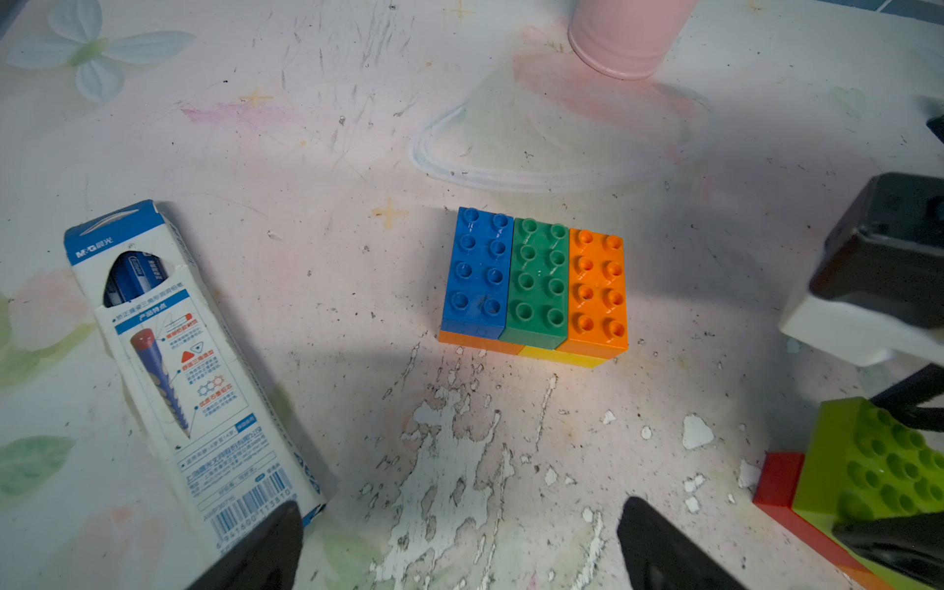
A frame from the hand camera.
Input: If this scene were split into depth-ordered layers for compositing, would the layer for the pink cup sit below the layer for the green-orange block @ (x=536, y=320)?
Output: yes
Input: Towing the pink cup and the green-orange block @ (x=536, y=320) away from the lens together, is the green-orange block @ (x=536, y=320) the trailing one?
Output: yes
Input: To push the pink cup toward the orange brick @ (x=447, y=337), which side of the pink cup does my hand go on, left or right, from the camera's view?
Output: right
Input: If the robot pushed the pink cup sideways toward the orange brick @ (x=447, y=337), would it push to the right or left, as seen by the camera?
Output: left
